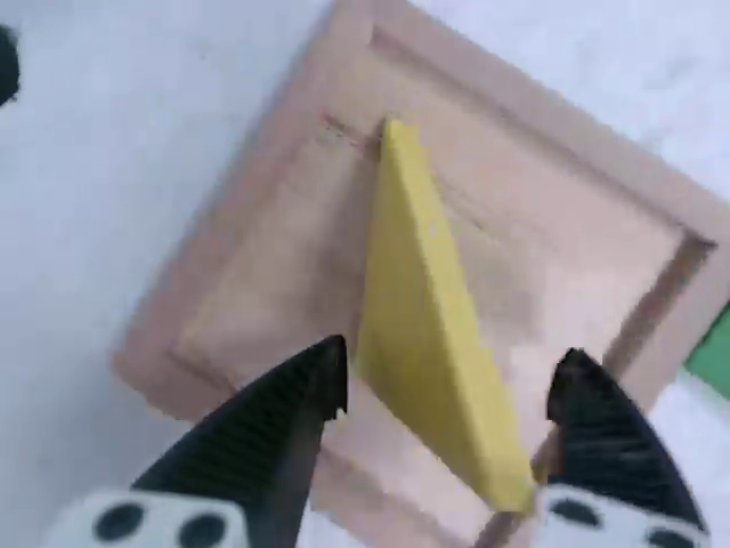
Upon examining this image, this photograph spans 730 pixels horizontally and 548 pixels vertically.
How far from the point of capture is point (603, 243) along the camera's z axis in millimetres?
147

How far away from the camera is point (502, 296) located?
149 mm

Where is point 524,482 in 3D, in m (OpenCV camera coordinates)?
(0.026, 0.034, 0.083)

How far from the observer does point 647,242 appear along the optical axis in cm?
14.7

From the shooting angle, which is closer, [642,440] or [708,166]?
[642,440]

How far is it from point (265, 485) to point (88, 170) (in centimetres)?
11.3

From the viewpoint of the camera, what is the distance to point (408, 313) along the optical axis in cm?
11.6

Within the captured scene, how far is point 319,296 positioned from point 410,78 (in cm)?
6.8

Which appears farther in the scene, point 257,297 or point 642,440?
point 257,297

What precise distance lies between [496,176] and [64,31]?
0.435 ft

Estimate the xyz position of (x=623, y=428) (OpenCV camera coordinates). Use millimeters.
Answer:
(47, 29, 92)

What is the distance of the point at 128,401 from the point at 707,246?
17.3cm

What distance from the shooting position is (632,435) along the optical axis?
0.090 metres

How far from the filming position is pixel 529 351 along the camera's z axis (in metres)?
0.150

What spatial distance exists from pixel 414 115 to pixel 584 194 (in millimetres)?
53

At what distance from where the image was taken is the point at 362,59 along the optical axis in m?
0.148

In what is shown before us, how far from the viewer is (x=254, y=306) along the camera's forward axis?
0.152 metres

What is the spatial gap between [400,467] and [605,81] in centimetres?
12.7

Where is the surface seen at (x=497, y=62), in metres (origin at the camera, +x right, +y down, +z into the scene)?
(0.039, -0.057, 0.145)

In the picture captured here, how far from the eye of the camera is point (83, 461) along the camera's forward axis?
156 mm

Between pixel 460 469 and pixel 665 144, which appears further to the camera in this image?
pixel 665 144
